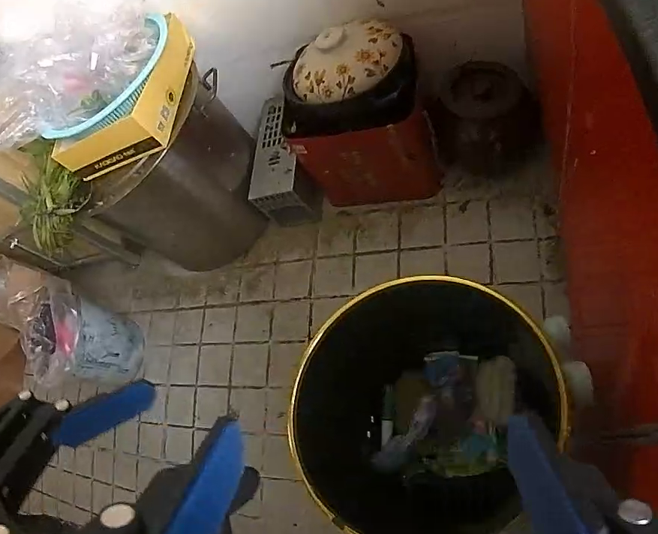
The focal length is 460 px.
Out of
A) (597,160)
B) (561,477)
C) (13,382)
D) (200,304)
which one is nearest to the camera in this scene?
(561,477)

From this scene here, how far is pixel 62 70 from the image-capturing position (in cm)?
67.3

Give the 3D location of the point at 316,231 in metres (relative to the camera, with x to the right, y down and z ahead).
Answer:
(-0.029, -0.085, 1.091)

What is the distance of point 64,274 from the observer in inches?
56.53

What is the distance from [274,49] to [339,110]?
29.1 centimetres

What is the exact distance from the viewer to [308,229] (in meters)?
1.102

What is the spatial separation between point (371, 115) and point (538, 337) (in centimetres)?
55.9

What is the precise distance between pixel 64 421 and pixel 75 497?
1.327 meters

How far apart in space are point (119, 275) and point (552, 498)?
1.437 m

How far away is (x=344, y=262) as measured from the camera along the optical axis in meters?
1.033

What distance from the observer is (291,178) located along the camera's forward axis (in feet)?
3.219

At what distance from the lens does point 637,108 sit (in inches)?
9.32

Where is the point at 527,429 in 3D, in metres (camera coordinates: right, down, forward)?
(0.048, 0.039, 0.100)

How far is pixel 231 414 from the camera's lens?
100.6 centimetres

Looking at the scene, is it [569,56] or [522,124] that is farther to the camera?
[522,124]

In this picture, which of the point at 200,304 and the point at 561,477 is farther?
the point at 200,304

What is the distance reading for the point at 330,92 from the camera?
79.1 cm

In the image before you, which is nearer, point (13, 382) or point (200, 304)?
point (200, 304)

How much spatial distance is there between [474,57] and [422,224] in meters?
0.401

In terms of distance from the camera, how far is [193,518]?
3.22 inches

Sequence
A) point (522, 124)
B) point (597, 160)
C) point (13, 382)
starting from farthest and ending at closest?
1. point (13, 382)
2. point (522, 124)
3. point (597, 160)

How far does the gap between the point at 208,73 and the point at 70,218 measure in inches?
16.76

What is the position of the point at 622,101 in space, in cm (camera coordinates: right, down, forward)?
(20.8, -12.7, 26.9)
